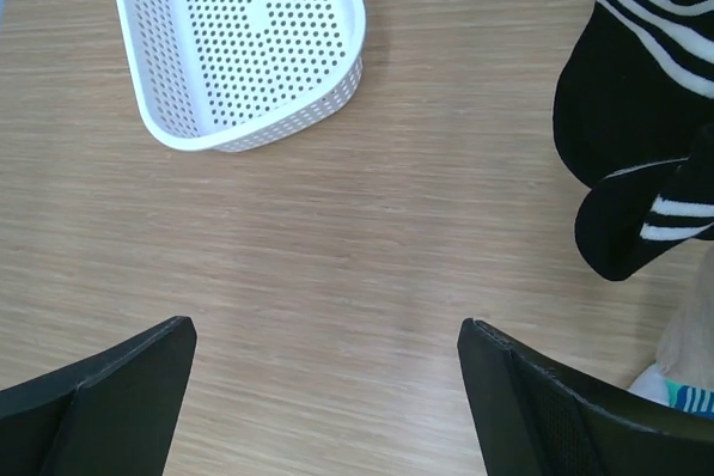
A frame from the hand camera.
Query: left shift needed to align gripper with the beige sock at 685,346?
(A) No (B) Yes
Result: A
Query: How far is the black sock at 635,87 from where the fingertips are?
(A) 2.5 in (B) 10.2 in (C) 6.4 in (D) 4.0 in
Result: C
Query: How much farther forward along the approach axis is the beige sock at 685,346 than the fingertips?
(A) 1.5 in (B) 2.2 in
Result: B
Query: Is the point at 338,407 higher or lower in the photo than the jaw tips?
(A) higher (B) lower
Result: B
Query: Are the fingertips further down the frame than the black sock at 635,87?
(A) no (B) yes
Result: B
